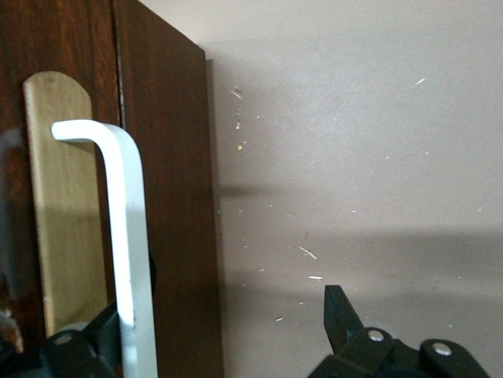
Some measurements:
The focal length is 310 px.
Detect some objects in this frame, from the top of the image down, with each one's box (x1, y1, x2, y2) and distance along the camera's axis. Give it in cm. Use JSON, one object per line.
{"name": "dark wooden cabinet", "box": [0, 0, 223, 377], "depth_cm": 17.6}
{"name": "light wooden board", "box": [24, 72, 107, 336], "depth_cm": 12.7}
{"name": "white metal handle", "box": [52, 120, 157, 378], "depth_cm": 11.5}

